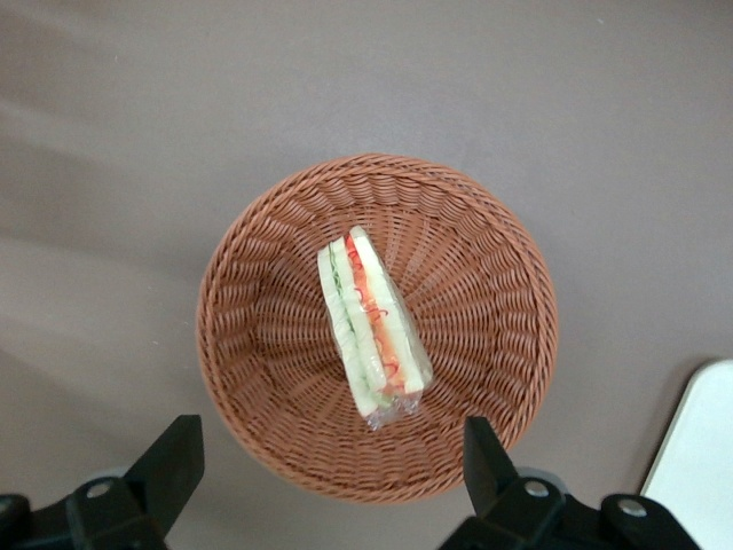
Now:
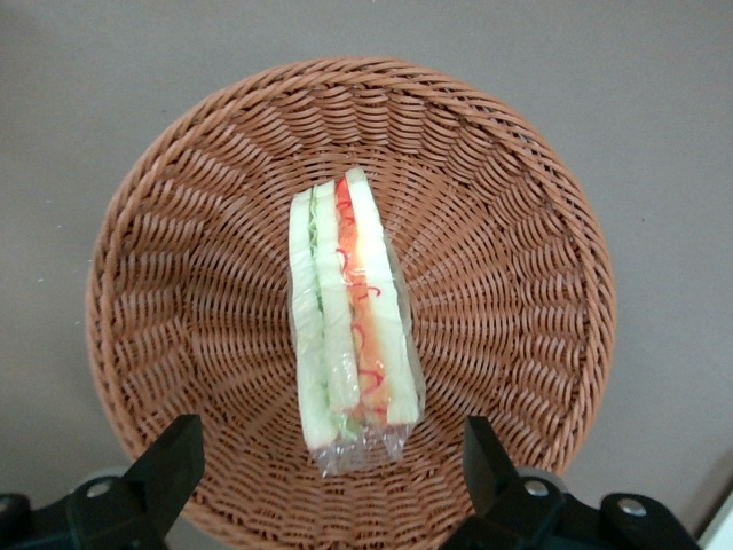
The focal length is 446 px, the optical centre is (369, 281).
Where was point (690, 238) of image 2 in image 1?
[610, 218]
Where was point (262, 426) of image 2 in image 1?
[328, 414]
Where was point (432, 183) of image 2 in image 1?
[412, 221]
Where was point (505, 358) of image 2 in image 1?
[490, 332]
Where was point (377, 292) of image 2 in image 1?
[385, 313]
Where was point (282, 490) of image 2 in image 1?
[351, 455]
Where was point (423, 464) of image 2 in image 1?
[447, 419]
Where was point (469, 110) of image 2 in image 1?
[423, 177]
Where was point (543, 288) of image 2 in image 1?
[504, 280]
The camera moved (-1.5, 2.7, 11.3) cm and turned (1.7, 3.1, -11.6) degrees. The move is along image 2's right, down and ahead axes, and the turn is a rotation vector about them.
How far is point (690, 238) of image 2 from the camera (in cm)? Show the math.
Same point in image 1: (610, 218)
Lens distortion: small
Without the rotation = (610, 218) rotated by (-1.7, -3.1, 11.6) degrees = (585, 279)
Disparity in x = 585 − 690 = -105 px
Pixels from centre = 585 − 369 = 216 px
Depth = (focal length × move right − pixels from centre × move ahead) ÷ disparity = (446 × (-1.5) − 216 × 11.3) ÷ (-105) = (-669 − 2440.8) ÷ (-105) = -3109.8 ÷ (-105) = 29.6 cm
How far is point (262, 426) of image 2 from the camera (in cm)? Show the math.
Same point in image 1: (328, 414)
Lens distortion: small
Without the rotation = (328, 414) rotated by (-1.7, -3.1, 11.6) degrees = (275, 416)
Disparity in x = 275 − 262 = 13 px
Pixels from centre = 275 − 369 = -94 px
Depth = (focal length × move right − pixels from centre × move ahead) ÷ disparity = (446 × (-1.5) − (-94) × 11.3) ÷ 13 = (-669 − (-1062.2)) ÷ 13 = 393.2 ÷ 13 = 30.2 cm
